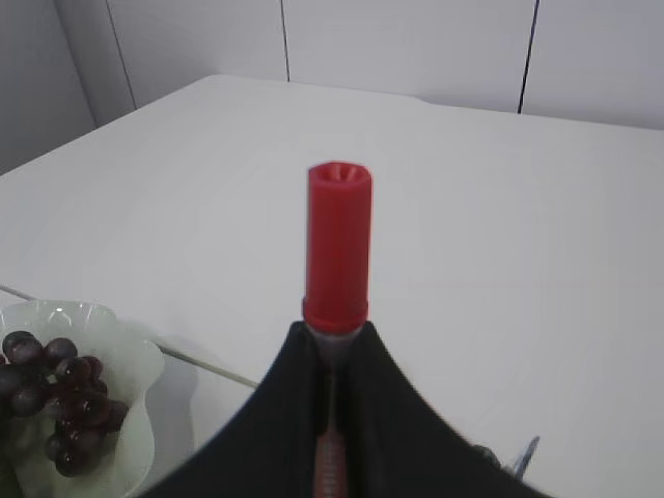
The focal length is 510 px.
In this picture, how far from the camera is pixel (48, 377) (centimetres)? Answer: 30.5 centimetres.
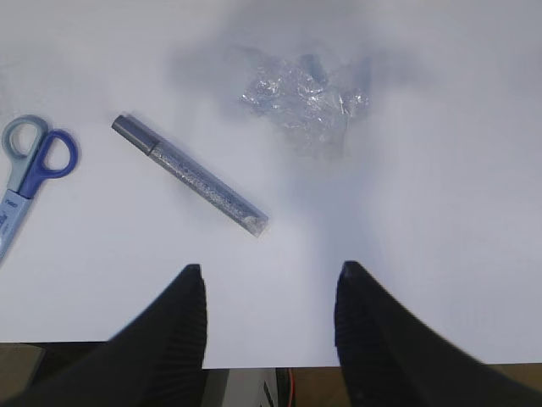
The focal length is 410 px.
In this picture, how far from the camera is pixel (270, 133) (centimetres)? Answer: 30.2 centimetres.
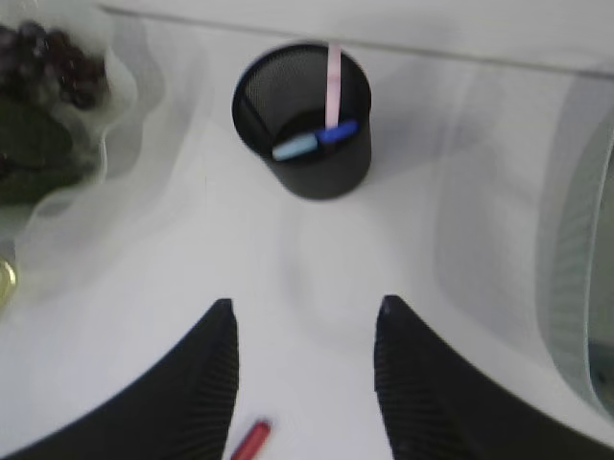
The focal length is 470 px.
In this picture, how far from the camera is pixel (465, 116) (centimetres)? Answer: 36.2 centimetres.
